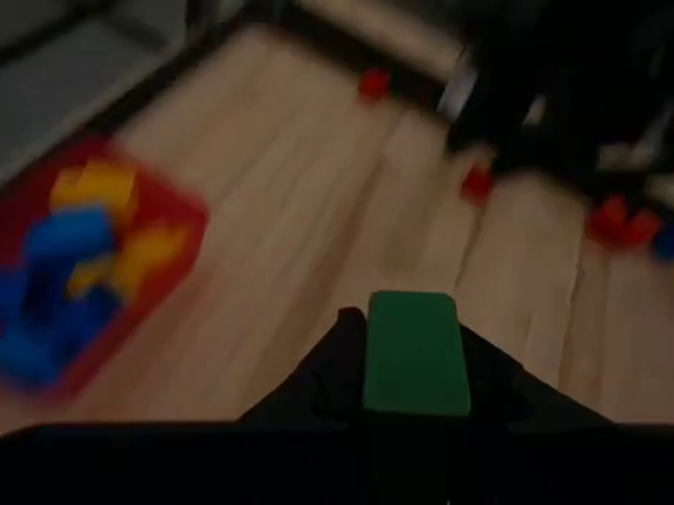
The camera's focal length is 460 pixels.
- In this picture, how far from the camera is pixel 127,124? Round it.
- Approx. 0.49 m
- In this picture, how far from the camera is the green block at pixel 417,355? Round it.
- Approx. 0.08 m
- In this picture, how far from the camera is pixel 106,326? Round it.
- Approx. 0.31 m
- In this picture, how far from the camera is pixel 395,300? Round it.
- Approx. 0.09 m
- In this picture, how far from the camera is pixel 197,32? Round it.
- Approx. 0.58 m
- In this picture, how far from the camera is pixel 162,299? Round it.
- Approx. 0.39 m
- Is pixel 351,45 less than 1.5 m from the camera? (Y/N)
- Y
